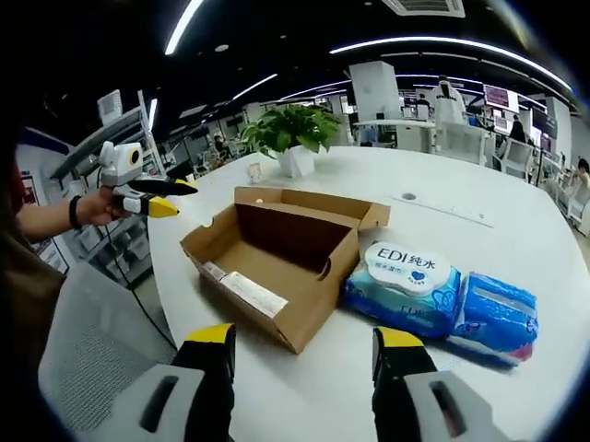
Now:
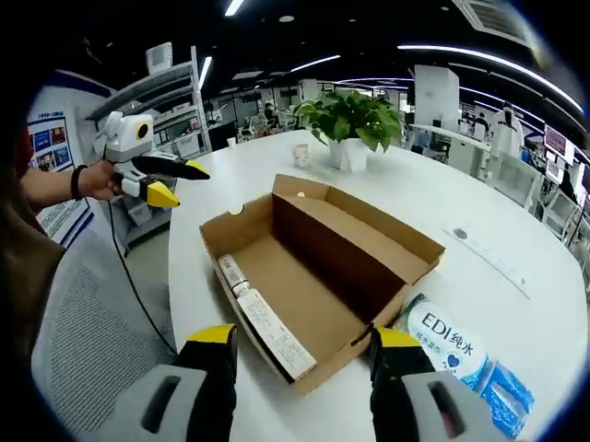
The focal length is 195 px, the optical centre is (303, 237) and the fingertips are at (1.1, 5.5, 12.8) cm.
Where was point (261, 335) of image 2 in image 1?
[245, 299]
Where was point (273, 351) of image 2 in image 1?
[256, 306]
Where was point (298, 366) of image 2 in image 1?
[276, 310]
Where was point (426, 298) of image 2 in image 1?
[379, 241]
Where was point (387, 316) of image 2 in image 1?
[346, 258]
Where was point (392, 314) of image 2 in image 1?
[351, 257]
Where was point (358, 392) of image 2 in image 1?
[347, 338]
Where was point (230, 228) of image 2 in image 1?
[205, 239]
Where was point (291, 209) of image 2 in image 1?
[252, 210]
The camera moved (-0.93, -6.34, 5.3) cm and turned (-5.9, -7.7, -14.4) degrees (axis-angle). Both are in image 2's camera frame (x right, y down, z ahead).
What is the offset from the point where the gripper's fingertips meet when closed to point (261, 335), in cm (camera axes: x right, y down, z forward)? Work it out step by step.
In image 1: (245, 299)
Lens distortion: too large to triangulate
Estimated depth ≈ 17.3 cm
Right of the camera ≈ -4.2 cm
Down from the camera ≈ 9.8 cm
Offset = (right, down, depth) - fingertips = (-4.2, 9.8, 17.3) - (1.1, 5.5, 12.8) = (-5.3, 4.3, 4.5) cm
Between the fingers? no
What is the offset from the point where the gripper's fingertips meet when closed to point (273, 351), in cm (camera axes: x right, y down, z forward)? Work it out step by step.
In image 1: (256, 306)
Lens distortion: too large to triangulate
Estimated depth ≈ 16.0 cm
Right of the camera ≈ -2.9 cm
Down from the camera ≈ 10.8 cm
Offset = (right, down, depth) - fingertips = (-2.9, 10.8, 16.0) - (1.1, 5.5, 12.8) = (-4.0, 5.3, 3.2) cm
Between the fingers? no
